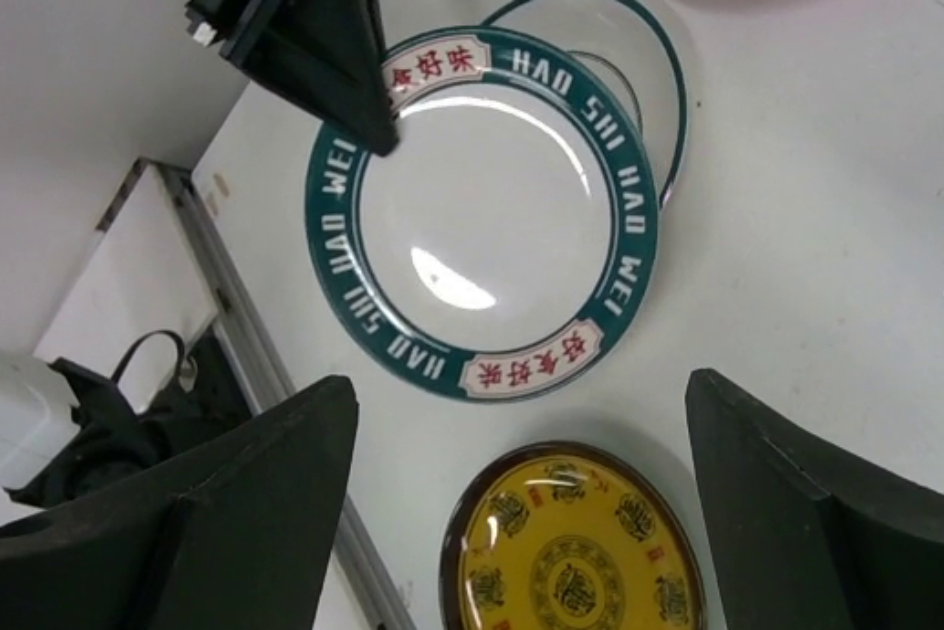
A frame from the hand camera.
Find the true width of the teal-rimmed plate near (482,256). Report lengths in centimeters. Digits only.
17.3

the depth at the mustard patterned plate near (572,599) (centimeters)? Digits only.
35.8

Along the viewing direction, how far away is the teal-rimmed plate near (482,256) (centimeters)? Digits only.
35.6

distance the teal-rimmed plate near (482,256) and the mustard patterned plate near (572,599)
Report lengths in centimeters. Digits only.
17.6

